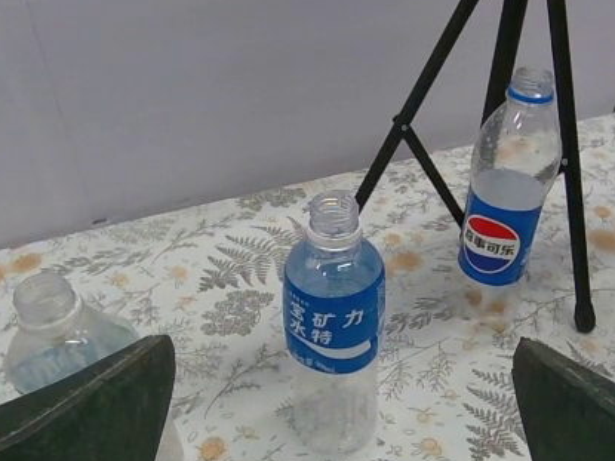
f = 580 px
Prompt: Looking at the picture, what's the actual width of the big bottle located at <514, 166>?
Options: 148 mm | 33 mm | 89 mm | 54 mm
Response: 54 mm

